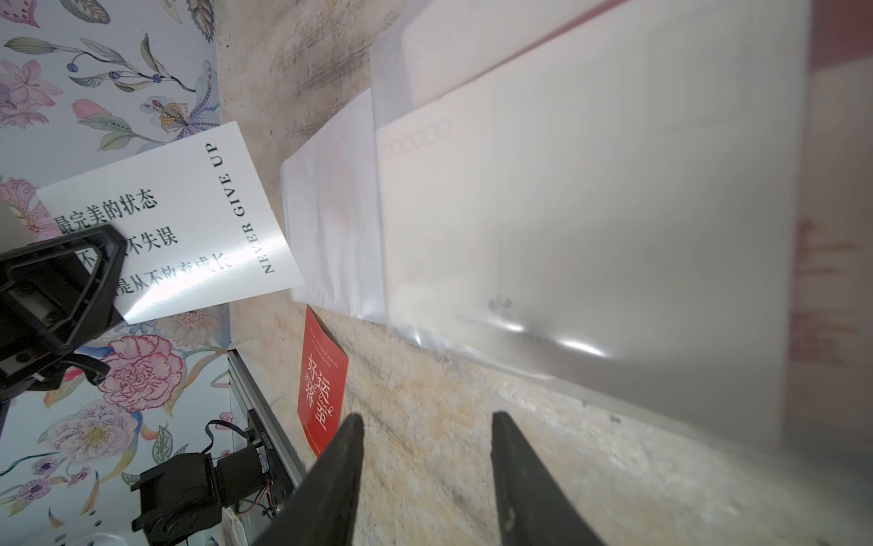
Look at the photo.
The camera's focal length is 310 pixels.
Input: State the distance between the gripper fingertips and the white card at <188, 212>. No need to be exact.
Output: ~17 centimetres.
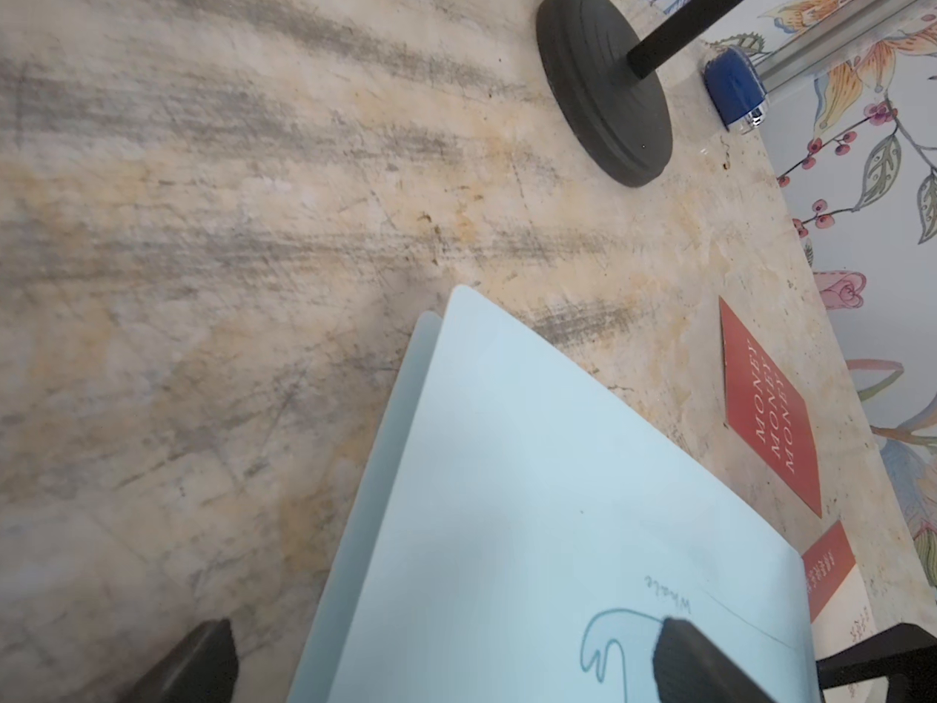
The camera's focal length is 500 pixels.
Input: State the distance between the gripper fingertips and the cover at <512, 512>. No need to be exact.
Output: ~5 centimetres.
